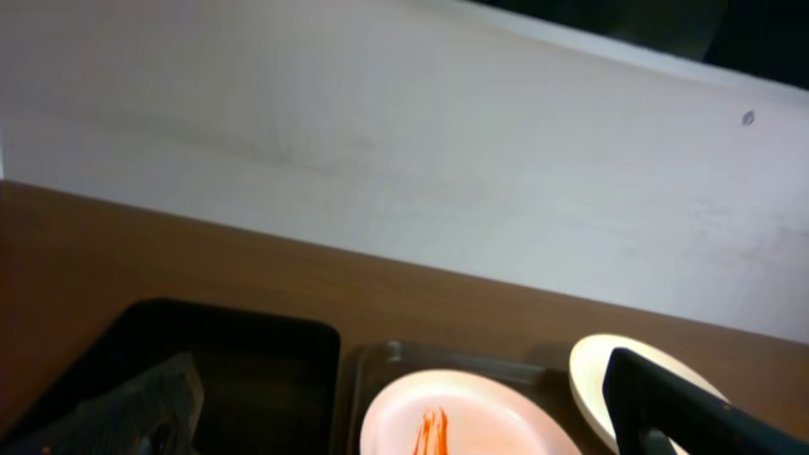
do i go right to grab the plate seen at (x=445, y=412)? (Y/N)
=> Y
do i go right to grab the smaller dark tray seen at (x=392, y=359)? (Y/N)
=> N
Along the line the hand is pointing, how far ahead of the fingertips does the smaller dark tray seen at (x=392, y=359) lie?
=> 10.0 inches
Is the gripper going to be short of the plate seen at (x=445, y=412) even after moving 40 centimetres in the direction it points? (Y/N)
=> N
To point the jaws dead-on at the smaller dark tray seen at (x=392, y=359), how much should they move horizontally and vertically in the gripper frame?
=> 0.6 inches left, 9.5 inches down
